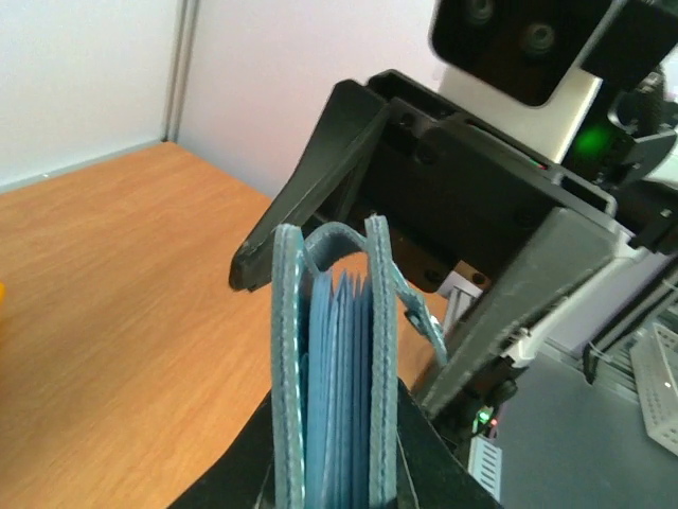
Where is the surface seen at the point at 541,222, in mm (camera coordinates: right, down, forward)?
(66, -9, 132)

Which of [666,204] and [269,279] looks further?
[666,204]

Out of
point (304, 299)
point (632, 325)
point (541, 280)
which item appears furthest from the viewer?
point (632, 325)

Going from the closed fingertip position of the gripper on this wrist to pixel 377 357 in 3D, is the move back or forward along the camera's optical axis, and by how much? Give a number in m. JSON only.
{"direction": "back", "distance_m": 0.035}

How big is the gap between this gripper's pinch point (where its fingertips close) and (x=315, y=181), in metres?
0.067

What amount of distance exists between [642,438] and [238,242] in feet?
2.553

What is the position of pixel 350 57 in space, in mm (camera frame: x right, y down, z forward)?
(26, -346, 739)

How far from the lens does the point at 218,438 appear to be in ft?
1.509

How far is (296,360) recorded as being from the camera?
60 mm

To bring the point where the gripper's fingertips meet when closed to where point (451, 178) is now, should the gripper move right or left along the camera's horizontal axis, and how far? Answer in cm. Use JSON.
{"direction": "right", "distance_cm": 4.1}

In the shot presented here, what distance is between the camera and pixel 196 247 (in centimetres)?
68.9

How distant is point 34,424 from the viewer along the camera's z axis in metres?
0.407

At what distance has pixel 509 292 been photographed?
0.383 feet

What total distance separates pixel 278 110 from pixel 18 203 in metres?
0.470

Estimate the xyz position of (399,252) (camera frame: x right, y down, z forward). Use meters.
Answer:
(0.028, 0.001, 0.178)

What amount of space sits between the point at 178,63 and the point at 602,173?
2.822 feet

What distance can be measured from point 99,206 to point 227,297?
274 millimetres

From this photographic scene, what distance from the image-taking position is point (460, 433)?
57.2cm

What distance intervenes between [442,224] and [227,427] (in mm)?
410

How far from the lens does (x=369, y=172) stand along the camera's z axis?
0.171m

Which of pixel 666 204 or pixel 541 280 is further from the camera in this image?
pixel 666 204

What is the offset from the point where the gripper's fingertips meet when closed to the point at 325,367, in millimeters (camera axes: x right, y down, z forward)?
(-2, -17, -34)

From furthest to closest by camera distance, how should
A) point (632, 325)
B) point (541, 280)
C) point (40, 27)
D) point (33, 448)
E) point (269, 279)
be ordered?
point (632, 325), point (40, 27), point (33, 448), point (269, 279), point (541, 280)

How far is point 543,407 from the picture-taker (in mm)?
680

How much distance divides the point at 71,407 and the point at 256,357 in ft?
0.709

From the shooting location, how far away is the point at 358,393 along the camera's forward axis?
0.200ft

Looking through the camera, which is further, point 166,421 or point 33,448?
point 166,421
